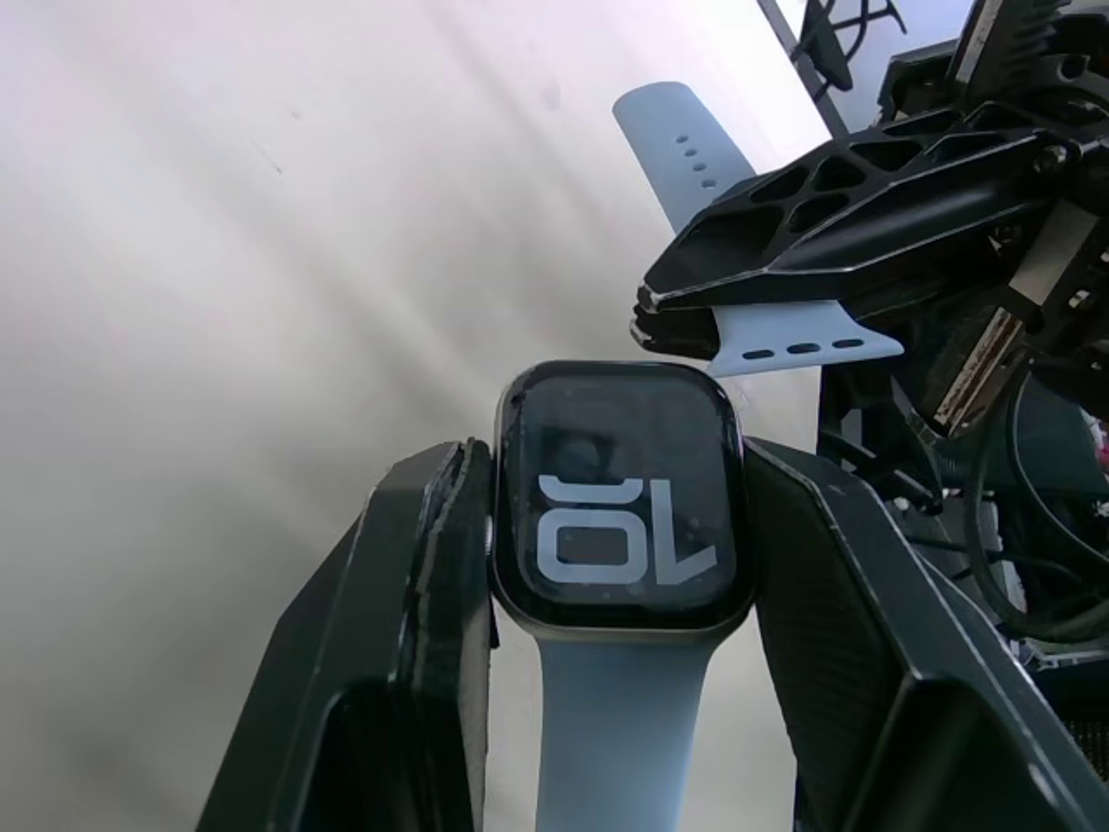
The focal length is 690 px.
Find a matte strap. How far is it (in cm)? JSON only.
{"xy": [621, 702], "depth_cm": 8.8}
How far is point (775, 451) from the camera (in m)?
0.091
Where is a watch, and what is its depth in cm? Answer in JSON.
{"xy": [621, 559], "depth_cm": 8.4}
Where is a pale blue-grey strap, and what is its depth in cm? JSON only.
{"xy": [690, 163], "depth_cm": 14.3}
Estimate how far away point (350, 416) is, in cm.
13.8
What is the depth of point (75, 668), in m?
0.095
